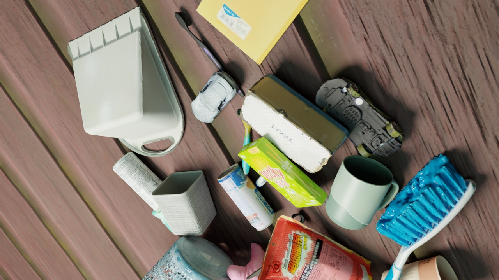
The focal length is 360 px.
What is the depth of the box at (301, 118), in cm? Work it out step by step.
Edges: (247, 90), (332, 154)
Physical size ~ 17.4 cm
Size in pixels = sqrt((332 - 247)**2 + (154 - 90)**2) = 106 px
Distance from the camera = focal length * physical size / size in pixels = 360 * 17.4 / 106 = 59.1 cm
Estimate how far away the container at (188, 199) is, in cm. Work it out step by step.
Edges: (174, 172), (195, 236)
Physical size ~ 14.5 cm
Size in pixels = sqrt((195 - 174)**2 + (236 - 172)**2) = 67 px
Distance from the camera = focal length * physical size / size in pixels = 360 * 14.5 / 67 = 77.9 cm
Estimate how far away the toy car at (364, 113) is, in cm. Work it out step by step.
Edges: (323, 83), (392, 153)
Physical size ~ 15.5 cm
Size in pixels = sqrt((392 - 323)**2 + (153 - 83)**2) = 98 px
Distance from the camera = focal length * physical size / size in pixels = 360 * 15.5 / 98 = 56.9 cm
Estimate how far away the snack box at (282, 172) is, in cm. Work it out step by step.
Edges: (248, 144), (317, 206)
Physical size ~ 16.4 cm
Size in pixels = sqrt((317 - 248)**2 + (206 - 144)**2) = 93 px
Distance from the camera = focal length * physical size / size in pixels = 360 * 16.4 / 93 = 63.5 cm
